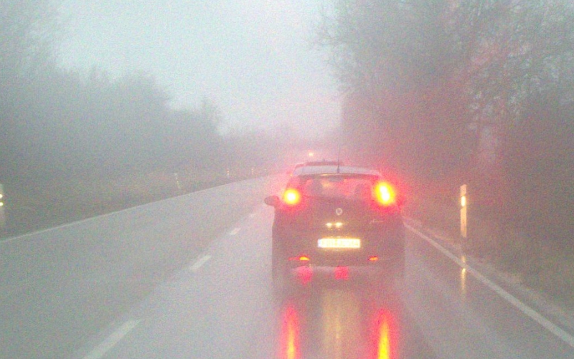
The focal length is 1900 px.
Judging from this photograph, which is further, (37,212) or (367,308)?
(37,212)

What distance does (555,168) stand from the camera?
1867 inches

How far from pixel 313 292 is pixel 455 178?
630 inches

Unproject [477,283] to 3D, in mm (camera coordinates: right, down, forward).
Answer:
(3836, 2080, 38300)

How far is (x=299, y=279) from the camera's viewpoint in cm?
2267

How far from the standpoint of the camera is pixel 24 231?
38.5m

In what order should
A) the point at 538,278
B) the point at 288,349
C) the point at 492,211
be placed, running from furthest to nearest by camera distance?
1. the point at 492,211
2. the point at 538,278
3. the point at 288,349

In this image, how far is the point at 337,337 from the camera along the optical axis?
892 inches

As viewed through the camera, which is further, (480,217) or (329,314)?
(480,217)

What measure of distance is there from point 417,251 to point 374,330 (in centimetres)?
108

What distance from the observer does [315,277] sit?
22.7 m

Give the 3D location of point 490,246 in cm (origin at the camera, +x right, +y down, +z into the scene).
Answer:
(410, 134, 3820)

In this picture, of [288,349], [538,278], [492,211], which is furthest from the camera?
[492,211]

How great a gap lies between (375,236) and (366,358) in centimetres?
146

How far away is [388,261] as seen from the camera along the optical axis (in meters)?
22.7

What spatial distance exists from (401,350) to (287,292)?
1.52 metres

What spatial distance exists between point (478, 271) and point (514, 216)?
52.5 inches

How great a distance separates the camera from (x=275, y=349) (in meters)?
22.6

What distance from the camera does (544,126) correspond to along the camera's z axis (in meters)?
47.8

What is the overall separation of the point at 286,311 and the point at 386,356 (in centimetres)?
130

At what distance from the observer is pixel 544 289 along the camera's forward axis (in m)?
22.7

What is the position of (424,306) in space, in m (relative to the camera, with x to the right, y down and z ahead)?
(1.64, 1.49, 22.56)
